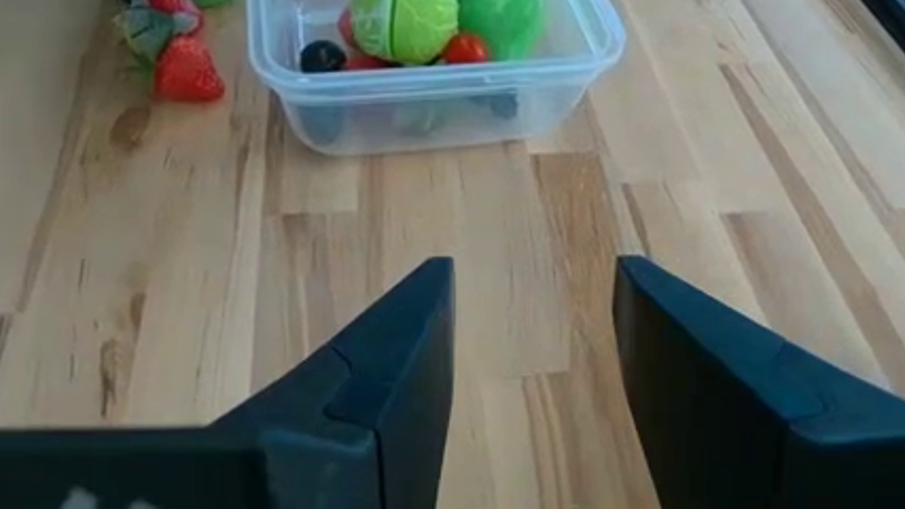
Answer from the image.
### Report fingertip-to-red cherry at x=463, y=49 range.
258mm

### So is the small black ball at x=323, y=56 left of the fingers, or right of them?
left

### depth from camera for the small black ball at x=323, y=56
351mm

